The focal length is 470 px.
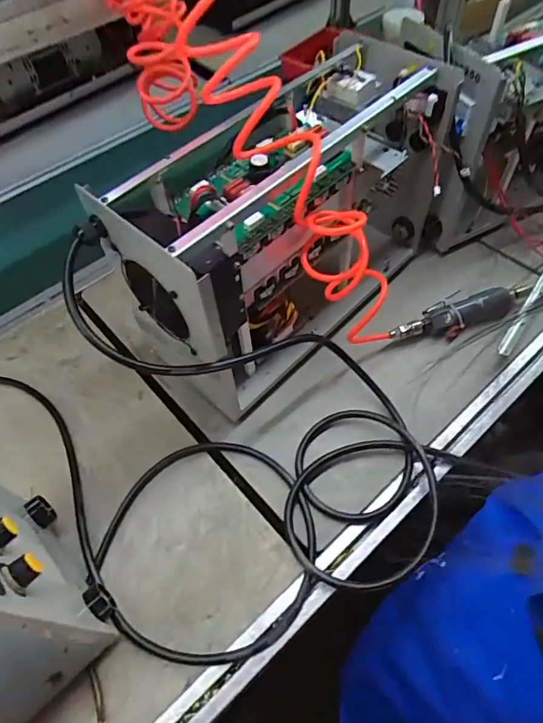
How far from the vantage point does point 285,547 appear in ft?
1.893

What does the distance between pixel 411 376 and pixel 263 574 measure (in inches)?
14.10

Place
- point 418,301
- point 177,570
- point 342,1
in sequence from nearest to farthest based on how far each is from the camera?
point 177,570, point 418,301, point 342,1

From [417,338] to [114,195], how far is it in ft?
1.584

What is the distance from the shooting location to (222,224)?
1.505 ft

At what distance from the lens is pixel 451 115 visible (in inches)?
24.17

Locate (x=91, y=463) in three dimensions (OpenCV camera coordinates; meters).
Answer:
(-0.255, 0.145, 0.663)

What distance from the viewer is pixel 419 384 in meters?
0.712

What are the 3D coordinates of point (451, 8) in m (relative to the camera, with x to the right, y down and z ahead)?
(0.386, -0.756, 1.003)

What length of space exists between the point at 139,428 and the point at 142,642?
26.7cm

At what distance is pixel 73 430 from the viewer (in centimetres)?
69.0

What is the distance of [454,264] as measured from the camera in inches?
32.38

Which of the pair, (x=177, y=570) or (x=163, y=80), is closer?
(x=177, y=570)

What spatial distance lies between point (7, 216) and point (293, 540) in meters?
0.879

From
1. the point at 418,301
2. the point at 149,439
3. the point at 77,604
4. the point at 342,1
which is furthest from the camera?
the point at 342,1

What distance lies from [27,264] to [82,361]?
0.222 m

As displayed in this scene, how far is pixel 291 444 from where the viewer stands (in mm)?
650

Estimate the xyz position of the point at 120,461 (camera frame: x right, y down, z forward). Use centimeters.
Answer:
(-21.2, 14.1, 65.6)

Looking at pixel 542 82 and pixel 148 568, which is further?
pixel 542 82

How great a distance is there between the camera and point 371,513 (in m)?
0.591

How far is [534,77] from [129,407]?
748 mm

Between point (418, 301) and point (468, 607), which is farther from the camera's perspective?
point (418, 301)

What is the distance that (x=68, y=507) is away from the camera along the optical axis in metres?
0.611
